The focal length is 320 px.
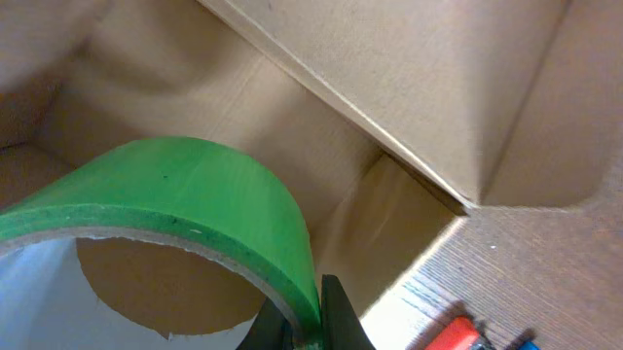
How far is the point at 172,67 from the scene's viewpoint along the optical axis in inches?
7.50

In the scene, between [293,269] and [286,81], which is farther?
[286,81]

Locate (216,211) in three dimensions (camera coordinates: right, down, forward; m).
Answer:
(-0.019, 0.008, 0.065)

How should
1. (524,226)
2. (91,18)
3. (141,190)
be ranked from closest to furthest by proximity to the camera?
(141,190) → (91,18) → (524,226)

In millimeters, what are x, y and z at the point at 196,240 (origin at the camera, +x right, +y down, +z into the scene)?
(-21, 13, 60)

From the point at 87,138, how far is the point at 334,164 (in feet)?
0.527

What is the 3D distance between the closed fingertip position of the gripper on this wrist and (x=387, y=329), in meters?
0.205

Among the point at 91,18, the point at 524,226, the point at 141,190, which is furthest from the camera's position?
the point at 524,226

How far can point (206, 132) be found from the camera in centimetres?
20.4

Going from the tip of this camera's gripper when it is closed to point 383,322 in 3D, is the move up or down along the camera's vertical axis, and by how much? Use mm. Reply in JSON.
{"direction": "down", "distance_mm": 89}

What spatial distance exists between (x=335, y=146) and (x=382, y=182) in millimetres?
39

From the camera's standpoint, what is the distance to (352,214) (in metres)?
0.207

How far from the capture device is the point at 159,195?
2.47 inches

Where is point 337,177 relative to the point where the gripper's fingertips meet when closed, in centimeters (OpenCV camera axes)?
(2.0, -3.2, 12.5)

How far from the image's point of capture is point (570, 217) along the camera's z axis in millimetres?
242

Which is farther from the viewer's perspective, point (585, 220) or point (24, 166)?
point (585, 220)

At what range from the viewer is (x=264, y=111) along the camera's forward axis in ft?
0.663

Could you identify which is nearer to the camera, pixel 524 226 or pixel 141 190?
pixel 141 190

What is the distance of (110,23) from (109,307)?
0.158 m

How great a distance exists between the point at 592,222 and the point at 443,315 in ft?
0.451

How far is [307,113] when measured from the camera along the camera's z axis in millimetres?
204

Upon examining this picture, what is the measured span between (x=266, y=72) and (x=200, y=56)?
1.59 inches

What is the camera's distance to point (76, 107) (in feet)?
0.635

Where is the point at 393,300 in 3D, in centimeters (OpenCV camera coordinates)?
(6.9, 10.3, 25.5)

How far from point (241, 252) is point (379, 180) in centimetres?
15.6

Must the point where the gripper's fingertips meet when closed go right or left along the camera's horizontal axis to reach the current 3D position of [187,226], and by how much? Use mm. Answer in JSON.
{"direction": "left", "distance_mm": 23}

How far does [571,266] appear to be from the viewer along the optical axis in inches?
10.13
